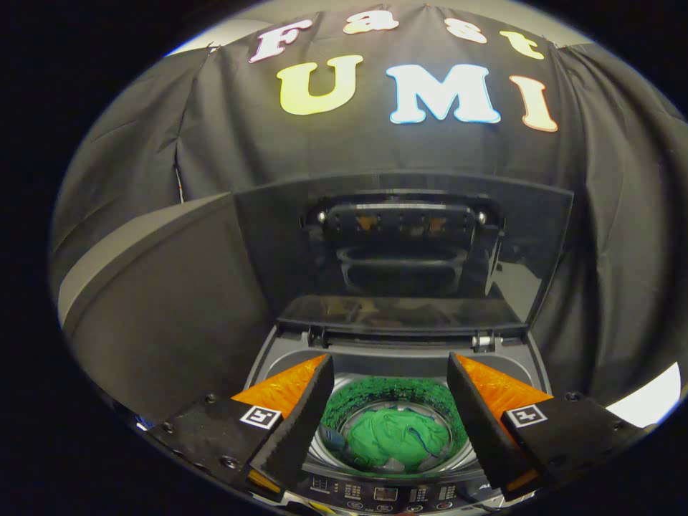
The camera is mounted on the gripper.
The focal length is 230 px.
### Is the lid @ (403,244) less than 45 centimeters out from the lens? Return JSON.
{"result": true}

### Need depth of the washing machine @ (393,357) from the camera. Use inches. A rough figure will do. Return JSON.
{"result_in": 9}

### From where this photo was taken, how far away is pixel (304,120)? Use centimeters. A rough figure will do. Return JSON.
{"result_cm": 69}

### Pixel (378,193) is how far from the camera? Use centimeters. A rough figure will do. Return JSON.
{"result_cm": 21}

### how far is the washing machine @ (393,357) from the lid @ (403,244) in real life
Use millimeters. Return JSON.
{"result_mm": 137}

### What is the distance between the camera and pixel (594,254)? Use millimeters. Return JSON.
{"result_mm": 429}

